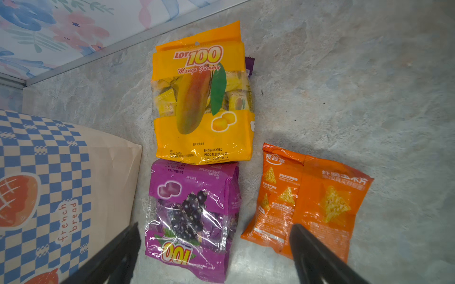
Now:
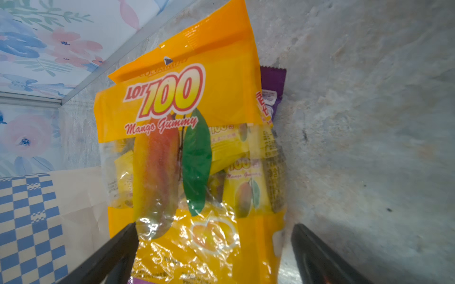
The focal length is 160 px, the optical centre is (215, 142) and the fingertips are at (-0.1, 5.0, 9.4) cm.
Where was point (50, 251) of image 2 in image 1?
[80, 170]
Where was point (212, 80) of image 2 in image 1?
[226, 52]
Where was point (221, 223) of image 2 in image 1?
[229, 113]
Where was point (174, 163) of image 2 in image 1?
[206, 87]
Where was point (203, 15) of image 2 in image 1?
[207, 28]
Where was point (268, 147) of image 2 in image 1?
[248, 85]
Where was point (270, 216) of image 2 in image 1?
[249, 112]
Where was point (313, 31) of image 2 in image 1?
[265, 45]
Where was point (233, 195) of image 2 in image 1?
[234, 102]
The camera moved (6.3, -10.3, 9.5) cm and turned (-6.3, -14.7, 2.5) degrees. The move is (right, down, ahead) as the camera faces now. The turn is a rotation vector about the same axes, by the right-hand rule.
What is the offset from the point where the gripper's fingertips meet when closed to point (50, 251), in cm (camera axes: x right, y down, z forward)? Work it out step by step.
Match in image 1: (80, 170)
Lens distortion: small
Corrected for the turn = (80, 170) rotated by (6.3, 14.7, -2.5) degrees = (141, 153)
Disparity in y = 153 - 251 = -98 px
Pixels from centre = 153 - 142 = 11 px
Depth = (focal length · move down - pixels from centre · move ahead) / disparity = (160 · (-10.3) - 11 · 9.5) / (-98) = (-1648 - 104.5) / (-98) = -1752.5 / (-98) = 17.9 cm
Right of the camera ≈ -18.6 cm
Down from the camera ≈ 11.6 cm
Offset = (right, down, depth) - fingertips = (-18.6, 11.6, 17.9) - (-0.1, 5.0, 9.4) = (-18.5, 6.6, 8.5) cm
Would the fingertips close on that exact spot? no
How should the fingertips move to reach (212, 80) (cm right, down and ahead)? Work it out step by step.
Match in image 1: (226, 52)
Lens distortion: small, but non-square pixels can throw off triangulation
Depth by eye ≈ 9.4 cm
Right of the camera ≈ -0.2 cm
Down from the camera ≈ -3.4 cm
Offset = (right, down, depth) - fingertips = (-0.2, -3.4, 9.4) - (-0.1, 5.0, 9.4) = (-0.1, -8.4, 0.0) cm
Would the fingertips close on that exact spot? no
